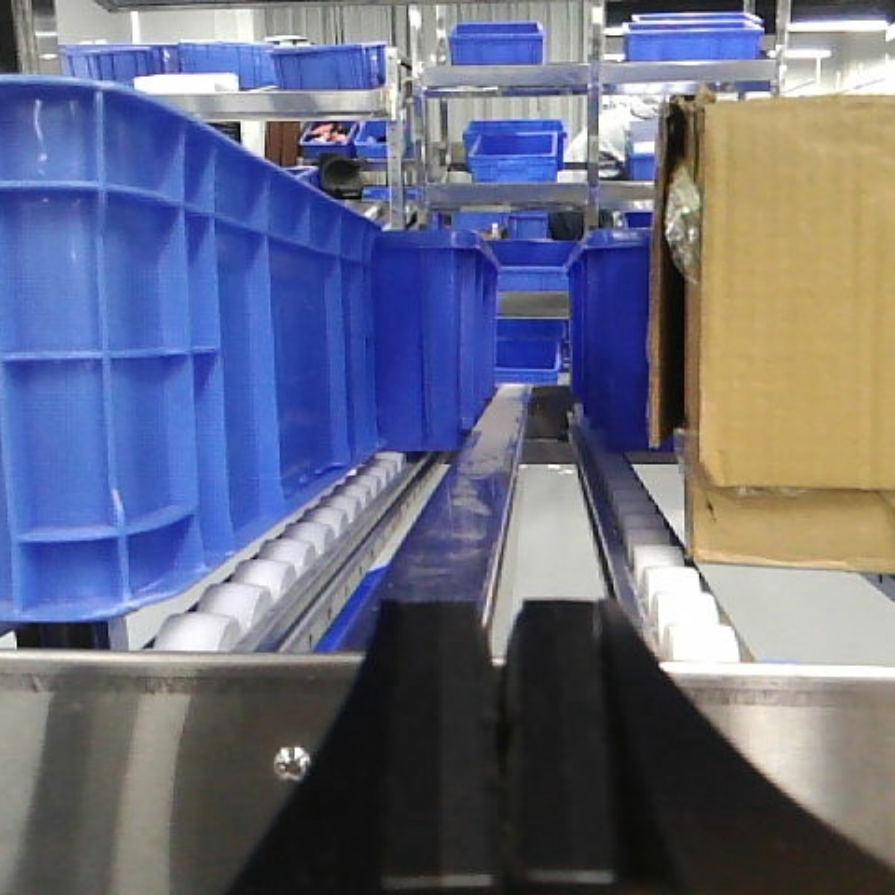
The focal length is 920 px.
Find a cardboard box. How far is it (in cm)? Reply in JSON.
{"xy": [871, 299], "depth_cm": 35.6}
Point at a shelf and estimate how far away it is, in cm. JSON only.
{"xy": [107, 765], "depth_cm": 23.9}
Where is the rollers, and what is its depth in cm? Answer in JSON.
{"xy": [666, 597], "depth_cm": 35.0}
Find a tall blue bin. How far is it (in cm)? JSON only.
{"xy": [125, 355], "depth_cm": 28.1}
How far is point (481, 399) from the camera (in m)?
0.864
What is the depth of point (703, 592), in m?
0.365
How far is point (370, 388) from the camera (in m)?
0.650
